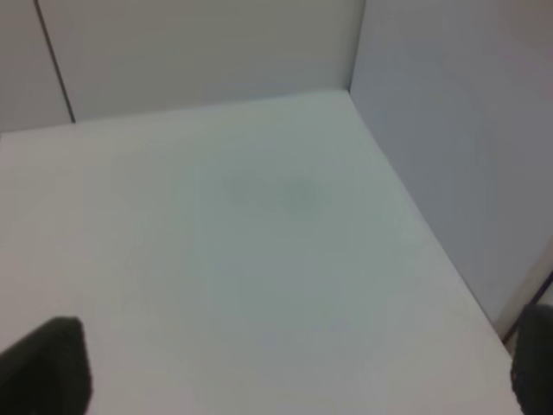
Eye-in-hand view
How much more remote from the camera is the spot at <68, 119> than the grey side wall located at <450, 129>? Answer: 16.3 centimetres
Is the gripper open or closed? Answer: Open
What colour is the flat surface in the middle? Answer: White
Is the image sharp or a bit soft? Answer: A bit soft
